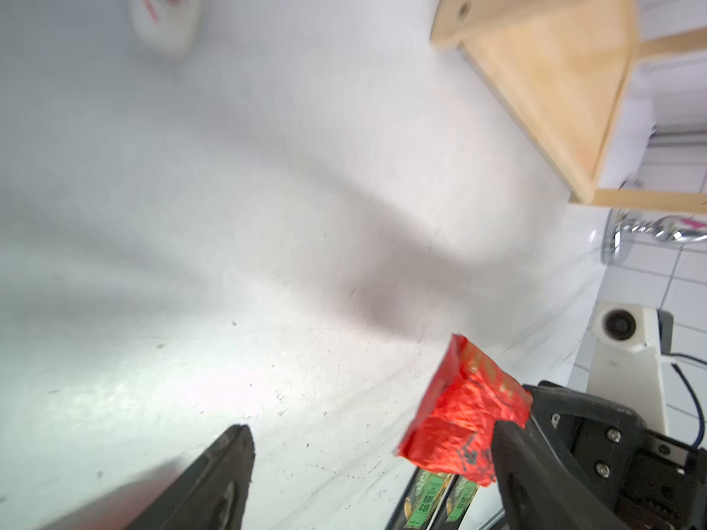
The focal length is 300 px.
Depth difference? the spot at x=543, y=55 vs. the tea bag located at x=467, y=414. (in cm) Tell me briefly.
7.6 cm behind.
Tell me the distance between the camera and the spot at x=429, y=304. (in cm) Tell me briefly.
Roughly 22.8 cm.
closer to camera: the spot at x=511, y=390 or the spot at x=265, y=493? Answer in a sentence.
The spot at x=511, y=390 is closest.
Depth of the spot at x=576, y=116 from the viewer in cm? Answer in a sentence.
The spot at x=576, y=116 sits about 26.5 cm away.
